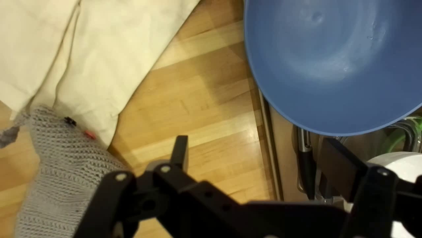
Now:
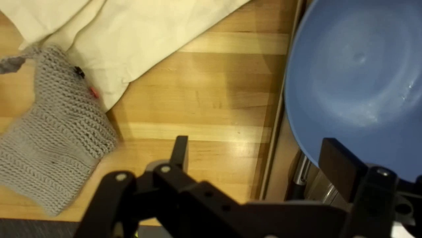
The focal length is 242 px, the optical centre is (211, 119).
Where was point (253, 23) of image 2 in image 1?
[209, 21]
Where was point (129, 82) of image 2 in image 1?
[118, 114]
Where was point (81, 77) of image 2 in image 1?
[74, 125]
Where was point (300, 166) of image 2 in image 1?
[300, 134]
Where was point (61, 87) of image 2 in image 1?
[59, 140]
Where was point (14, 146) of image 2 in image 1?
[36, 209]
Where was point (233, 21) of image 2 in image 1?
[191, 26]
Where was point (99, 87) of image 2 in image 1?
[92, 128]
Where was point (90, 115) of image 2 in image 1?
[93, 157]
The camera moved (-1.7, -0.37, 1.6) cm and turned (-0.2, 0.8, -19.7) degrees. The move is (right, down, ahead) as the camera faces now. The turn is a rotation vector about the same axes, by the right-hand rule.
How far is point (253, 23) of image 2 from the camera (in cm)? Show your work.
Match in image 1: (209, 21)
Lens distortion: small
Corrected for the turn = (209, 21) rotated by (0.2, -0.8, 19.7) degrees = (239, 25)
Parallax in x = 239 - 253 = -14 px
Pixels from centre = 239 - 211 = 28 px
Depth = (focal length * move right - pixels from centre * move ahead) / parallax = (242 * (-1.7) - 28 * 1.6) / (-14) = (-411.4 - 44.8) / (-14) = -456.2 / (-14) = 32.6 cm
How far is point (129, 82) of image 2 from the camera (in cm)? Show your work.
Match in image 1: (118, 114)
Lens distortion: small
Corrected for the turn = (118, 114) rotated by (0.2, -0.8, 19.7) degrees = (121, 81)
Parallax in x = 121 - 129 = -8 px, too small to triangulate
Depth ~ 34.9 cm
